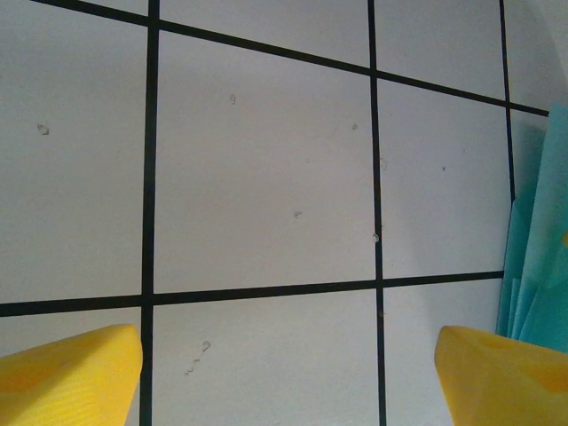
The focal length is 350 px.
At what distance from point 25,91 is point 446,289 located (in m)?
0.194

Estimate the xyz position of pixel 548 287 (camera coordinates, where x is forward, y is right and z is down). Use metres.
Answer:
(0.199, 0.152, 0.042)

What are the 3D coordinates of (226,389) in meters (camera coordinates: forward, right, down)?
(0.129, -0.021, 0.064)

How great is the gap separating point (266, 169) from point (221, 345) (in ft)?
0.228

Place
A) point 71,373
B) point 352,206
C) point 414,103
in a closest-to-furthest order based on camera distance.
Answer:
point 71,373 < point 352,206 < point 414,103

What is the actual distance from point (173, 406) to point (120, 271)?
0.051 metres

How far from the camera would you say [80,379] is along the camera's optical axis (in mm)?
68

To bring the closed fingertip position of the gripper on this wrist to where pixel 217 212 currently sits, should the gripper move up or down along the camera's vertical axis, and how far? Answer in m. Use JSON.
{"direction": "up", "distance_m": 0.035}

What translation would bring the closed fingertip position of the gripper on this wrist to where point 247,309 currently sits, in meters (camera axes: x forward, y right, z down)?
(0.041, -0.015, 0.002)

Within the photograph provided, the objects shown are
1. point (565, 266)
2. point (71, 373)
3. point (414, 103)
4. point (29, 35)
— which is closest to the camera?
point (71, 373)

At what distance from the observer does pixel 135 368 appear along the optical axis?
0.092 meters

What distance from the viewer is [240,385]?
0.132 metres

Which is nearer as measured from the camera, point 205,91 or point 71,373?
point 71,373

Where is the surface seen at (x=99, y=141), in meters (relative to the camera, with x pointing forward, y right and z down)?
(0.118, -0.062, -0.025)

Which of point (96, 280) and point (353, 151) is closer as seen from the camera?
point (96, 280)

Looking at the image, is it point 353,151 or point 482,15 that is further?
point 482,15

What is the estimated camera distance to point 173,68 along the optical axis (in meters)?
0.130

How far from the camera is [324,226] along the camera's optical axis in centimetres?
15.1

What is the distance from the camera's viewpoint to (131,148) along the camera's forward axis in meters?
0.122

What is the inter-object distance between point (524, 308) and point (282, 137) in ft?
0.545

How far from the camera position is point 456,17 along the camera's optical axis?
0.195m

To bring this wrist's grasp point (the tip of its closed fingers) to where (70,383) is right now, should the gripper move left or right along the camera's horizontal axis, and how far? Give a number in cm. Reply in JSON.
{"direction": "left", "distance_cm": 4.1}

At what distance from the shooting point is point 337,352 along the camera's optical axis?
5.88 inches

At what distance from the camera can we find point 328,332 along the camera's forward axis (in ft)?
0.487

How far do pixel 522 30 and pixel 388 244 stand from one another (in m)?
0.175

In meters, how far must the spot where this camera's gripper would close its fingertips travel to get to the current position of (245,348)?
0.045

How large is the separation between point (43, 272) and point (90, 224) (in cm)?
1.9
